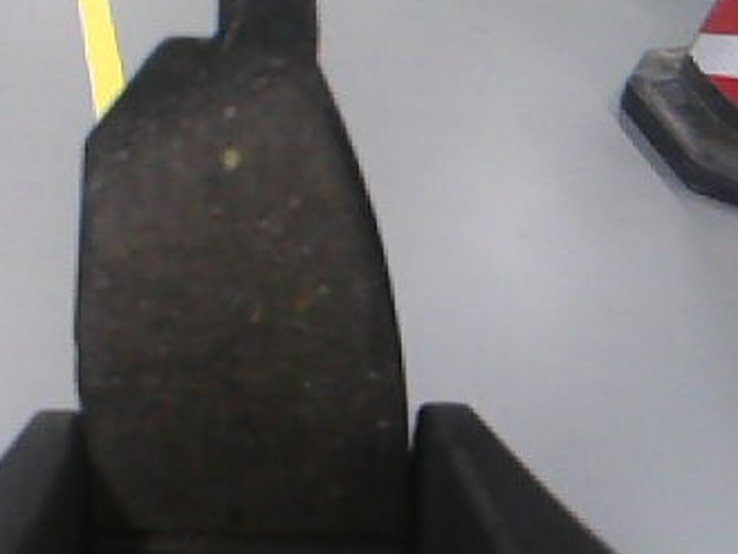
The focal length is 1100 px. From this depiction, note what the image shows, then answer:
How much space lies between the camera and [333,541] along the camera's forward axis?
12.7 centimetres

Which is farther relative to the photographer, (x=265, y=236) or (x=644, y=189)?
(x=644, y=189)

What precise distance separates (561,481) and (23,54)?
112.8cm

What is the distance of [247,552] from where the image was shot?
12.4cm

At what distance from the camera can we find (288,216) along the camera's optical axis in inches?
5.15

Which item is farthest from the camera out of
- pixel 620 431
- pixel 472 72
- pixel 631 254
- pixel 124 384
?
pixel 472 72

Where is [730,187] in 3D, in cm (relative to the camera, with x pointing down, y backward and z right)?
(-13.5, -169.4, 52.8)

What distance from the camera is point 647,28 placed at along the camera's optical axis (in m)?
2.070

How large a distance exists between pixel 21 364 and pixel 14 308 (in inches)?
3.92

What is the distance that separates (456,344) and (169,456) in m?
1.343

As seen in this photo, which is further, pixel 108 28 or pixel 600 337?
pixel 108 28

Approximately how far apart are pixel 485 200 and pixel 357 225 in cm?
155.3

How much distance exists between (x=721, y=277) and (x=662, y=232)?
0.347ft

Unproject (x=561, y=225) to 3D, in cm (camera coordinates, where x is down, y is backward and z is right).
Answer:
(-7.6, -164.6, 27.9)

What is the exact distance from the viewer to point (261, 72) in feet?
0.445

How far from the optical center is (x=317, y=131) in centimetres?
13.4

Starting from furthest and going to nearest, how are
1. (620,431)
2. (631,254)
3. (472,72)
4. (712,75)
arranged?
(472,72) > (712,75) > (631,254) > (620,431)

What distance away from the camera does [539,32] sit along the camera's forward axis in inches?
79.61

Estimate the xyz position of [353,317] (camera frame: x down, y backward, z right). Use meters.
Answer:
(0.005, -0.128, -0.002)

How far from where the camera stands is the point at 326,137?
13.5 centimetres

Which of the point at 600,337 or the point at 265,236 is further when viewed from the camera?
the point at 600,337

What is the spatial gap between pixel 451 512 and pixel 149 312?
4.0 cm

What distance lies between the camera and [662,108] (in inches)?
70.18
